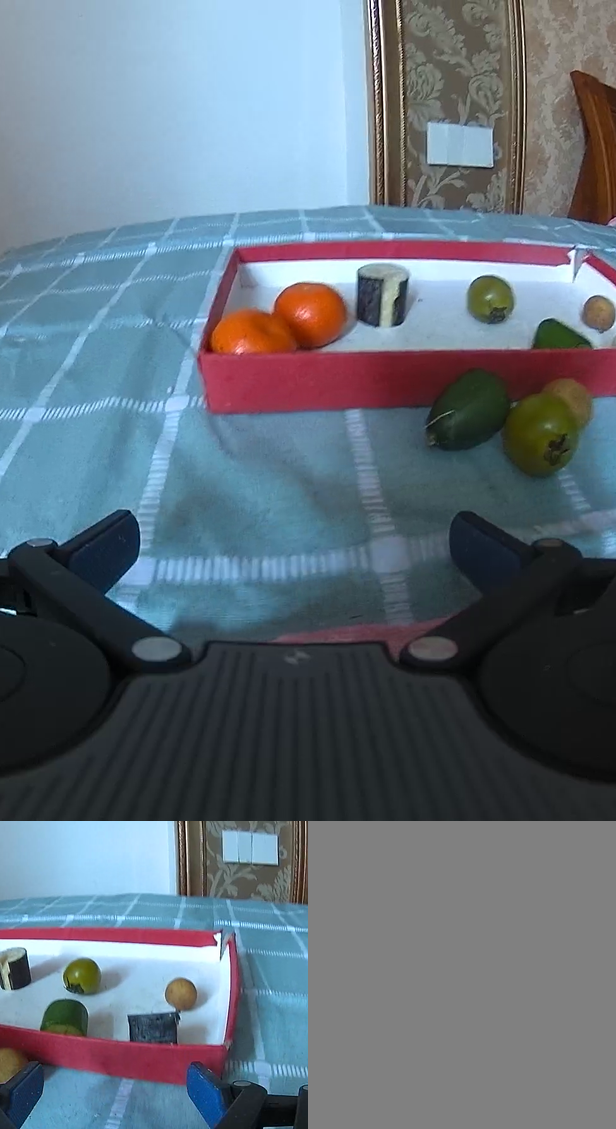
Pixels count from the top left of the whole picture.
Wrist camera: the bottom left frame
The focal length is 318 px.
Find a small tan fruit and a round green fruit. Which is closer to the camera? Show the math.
Small tan fruit: at (180, 994), depth ≈ 24.5 cm
Round green fruit: at (81, 975), depth ≈ 27.5 cm
Depths: 24.5 < 27.5
Closer to the camera: small tan fruit
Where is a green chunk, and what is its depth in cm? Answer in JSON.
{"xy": [65, 1018], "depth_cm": 21.0}
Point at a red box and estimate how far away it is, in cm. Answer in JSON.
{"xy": [119, 1059], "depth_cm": 18.4}
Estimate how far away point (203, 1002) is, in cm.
26.4
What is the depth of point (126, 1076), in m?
0.19
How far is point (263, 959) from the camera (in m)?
0.34
